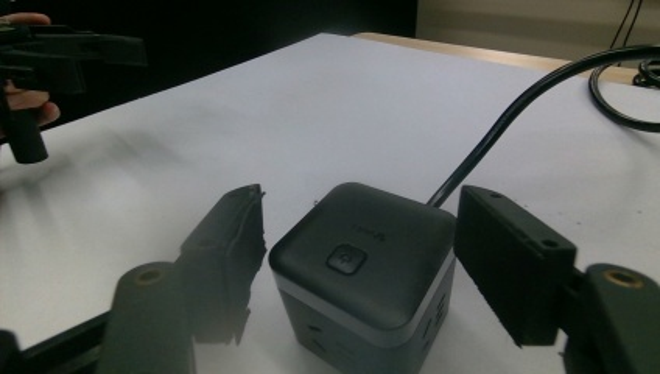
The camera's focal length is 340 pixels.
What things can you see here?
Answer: I can see a dark cube with a button, a black cable, gripper jaws, a white tabletop, and part of a hand by another dark device.
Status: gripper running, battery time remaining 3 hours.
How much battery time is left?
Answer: 3 hours
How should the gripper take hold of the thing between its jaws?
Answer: Close the jaws gently on its opposite sides and avoid pressing the top or tugging on what's attached.
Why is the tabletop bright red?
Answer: The tabletop isn't red; it's white or pale grey.
Can you estimate how far pixel (341, 190) is from the black cube power strip at (361, 273)?
Answer: 0.047m
